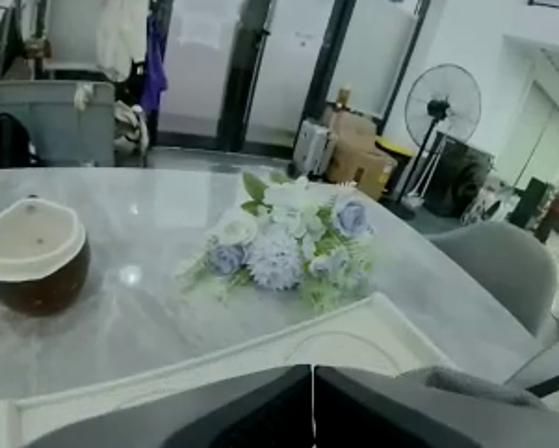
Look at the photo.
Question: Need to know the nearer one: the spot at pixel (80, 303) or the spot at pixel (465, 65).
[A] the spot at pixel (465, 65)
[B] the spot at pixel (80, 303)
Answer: [B] the spot at pixel (80, 303)

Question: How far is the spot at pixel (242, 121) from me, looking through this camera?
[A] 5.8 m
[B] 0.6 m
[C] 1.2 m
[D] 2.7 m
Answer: [D] 2.7 m

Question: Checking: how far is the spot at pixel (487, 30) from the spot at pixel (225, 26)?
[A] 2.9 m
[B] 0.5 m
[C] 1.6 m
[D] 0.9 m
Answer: [A] 2.9 m

